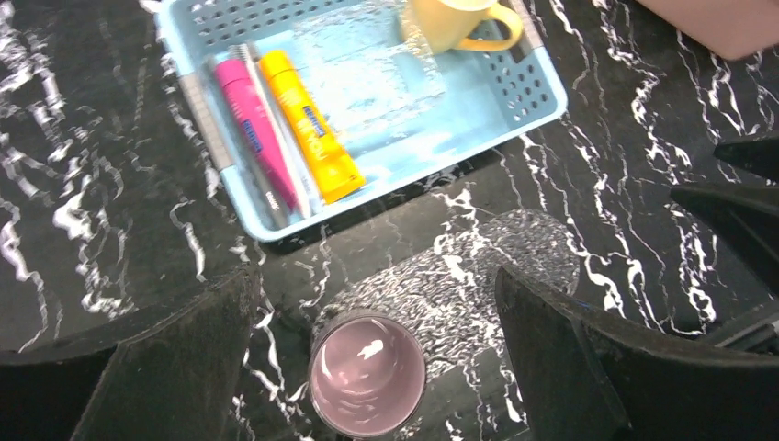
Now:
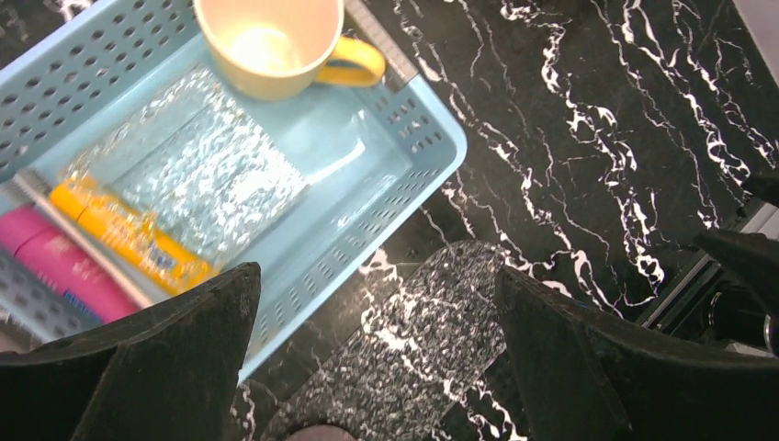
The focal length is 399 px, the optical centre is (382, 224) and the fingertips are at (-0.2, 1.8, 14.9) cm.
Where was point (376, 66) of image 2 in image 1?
[515, 30]
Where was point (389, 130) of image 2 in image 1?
[499, 102]
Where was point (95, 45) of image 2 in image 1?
out of view
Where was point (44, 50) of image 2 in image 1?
out of view
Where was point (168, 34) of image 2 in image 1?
out of view
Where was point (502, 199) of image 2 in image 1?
[576, 190]
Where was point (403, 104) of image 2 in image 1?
[523, 71]
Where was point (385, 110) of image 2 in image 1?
[503, 82]
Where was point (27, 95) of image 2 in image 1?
out of view
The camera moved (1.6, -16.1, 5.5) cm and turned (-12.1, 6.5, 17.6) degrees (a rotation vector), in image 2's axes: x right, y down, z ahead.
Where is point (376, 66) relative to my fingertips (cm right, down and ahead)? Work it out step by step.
Same point in image 1: (515, 30)
Lens distortion: small
With the camera's turn undone = (515, 30) rotated by (12.1, -6.5, -17.6) degrees = (397, -110)
Disparity in y = -110 - 66 = -176 px
Pixels from centre = -110 - 224 = -334 px
Depth = (focal length * move down - pixels from centre * move ahead) / disparity = (399 * (-16.1) - (-334) * 5.5) / (-176) = (-6423.9 - (-1837)) / (-176) = -4586.9 / (-176) = 26.1 cm
Right of the camera = (x - centre x) * depth / focal length = (376 - 382) * 26.1 / 399 = -0.4 cm
Down from the camera = (y - centre y) * depth / focal length = (66 - 224) * 26.1 / 399 = -10.3 cm
From the fingertips = (right, down, depth) - fingertips = (-0.4, -10.3, 26.1) - (-0.2, 1.8, 14.9) = (-0.2, -12.1, 11.2) cm
Between the fingers? no
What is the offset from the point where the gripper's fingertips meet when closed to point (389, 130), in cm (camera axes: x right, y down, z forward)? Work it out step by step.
Same point in image 1: (499, 102)
Lens distortion: small
With the camera's turn undone = (499, 102) rotated by (12.1, -6.5, -17.6) degrees = (402, -19)
Disparity in y = -19 - 130 = -149 px
Pixels from centre = -19 - 224 = -243 px
Depth = (focal length * move down - pixels from centre * move ahead) / disparity = (399 * (-16.1) - (-243) * 5.5) / (-149) = (-6423.9 - (-1336.5)) / (-149) = -5087.4 / (-149) = 34.1 cm
Right of the camera = (x - centre x) * depth / focal length = (389 - 382) * 34.1 / 399 = 0.6 cm
Down from the camera = (y - centre y) * depth / focal length = (130 - 224) * 34.1 / 399 = -8.0 cm
From the fingertips = (right, down, depth) - fingertips = (0.6, -8.0, 34.1) - (-0.2, 1.8, 14.9) = (0.8, -9.8, 19.2) cm
Between the fingers? no
